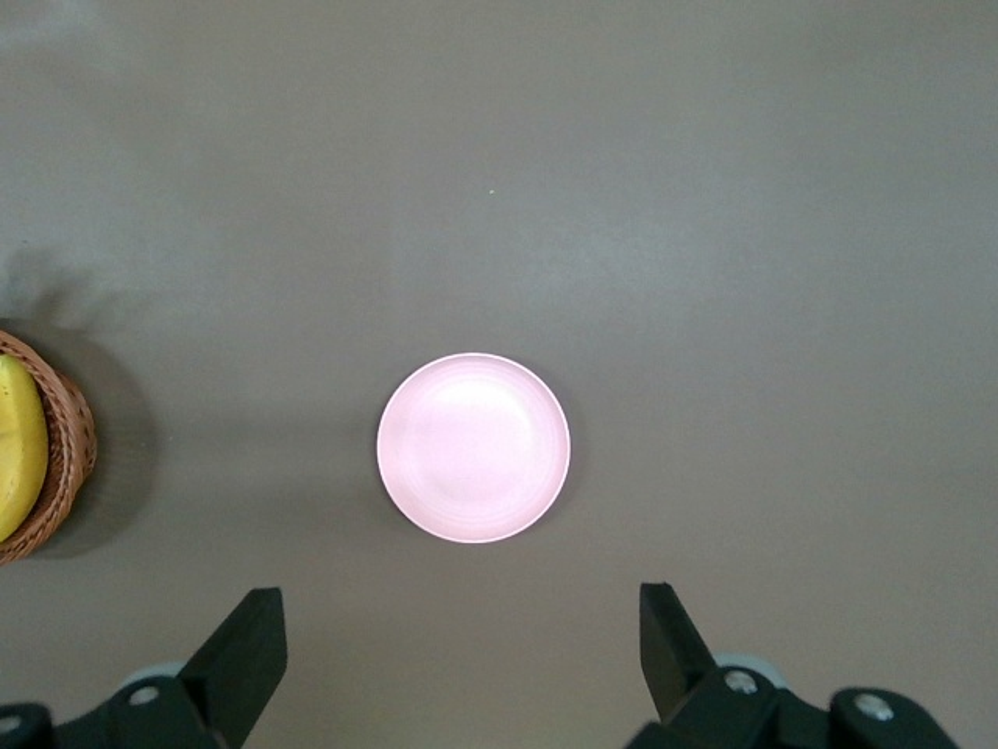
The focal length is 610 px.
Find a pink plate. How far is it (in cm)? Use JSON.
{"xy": [473, 447], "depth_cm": 63.4}
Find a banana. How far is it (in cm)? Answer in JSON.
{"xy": [17, 447], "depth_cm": 57.9}
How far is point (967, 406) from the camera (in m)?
0.64
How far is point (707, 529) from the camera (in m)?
0.65
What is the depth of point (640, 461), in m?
0.64
